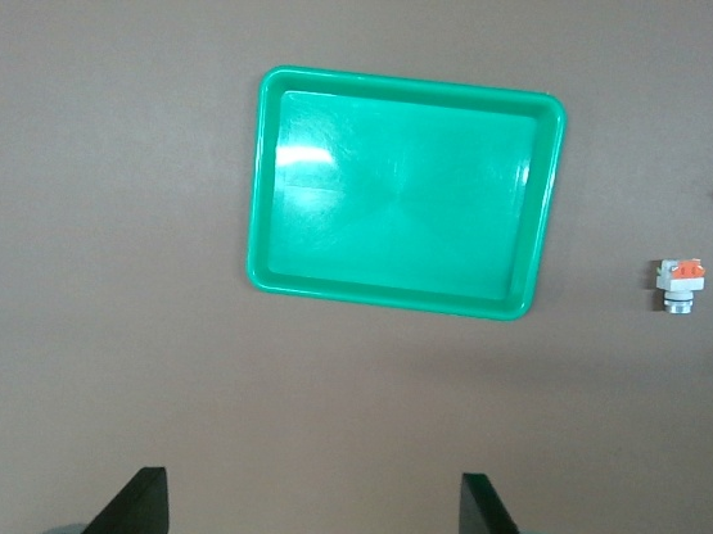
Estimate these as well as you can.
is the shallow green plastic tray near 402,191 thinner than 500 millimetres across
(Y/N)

Y.

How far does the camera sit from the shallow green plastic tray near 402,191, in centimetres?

It's 58.2 centimetres away.

